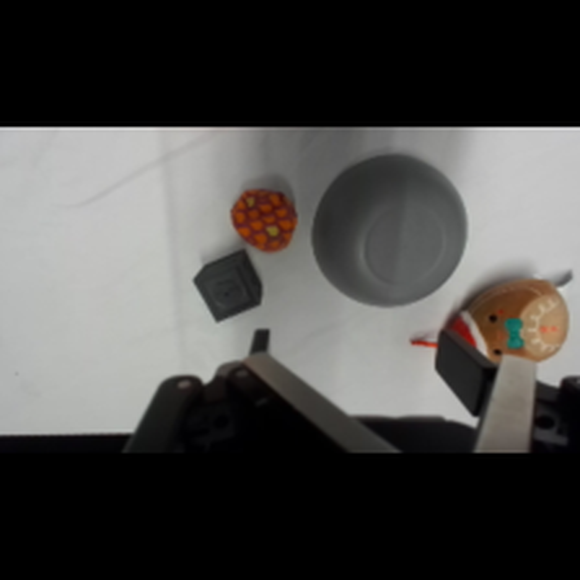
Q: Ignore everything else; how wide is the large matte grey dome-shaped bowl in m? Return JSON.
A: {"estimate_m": 0.155}
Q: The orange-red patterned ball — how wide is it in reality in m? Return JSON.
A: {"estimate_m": 0.064}
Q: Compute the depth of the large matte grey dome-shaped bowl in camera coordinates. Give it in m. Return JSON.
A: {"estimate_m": 0.313}
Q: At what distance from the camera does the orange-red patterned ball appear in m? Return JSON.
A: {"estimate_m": 0.320}
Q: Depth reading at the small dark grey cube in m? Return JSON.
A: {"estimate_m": 0.339}
